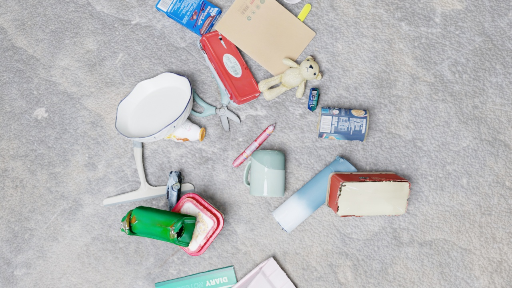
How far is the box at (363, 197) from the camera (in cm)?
80.6
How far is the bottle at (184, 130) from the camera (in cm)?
91.3
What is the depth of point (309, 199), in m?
0.826
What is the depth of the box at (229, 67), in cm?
90.9
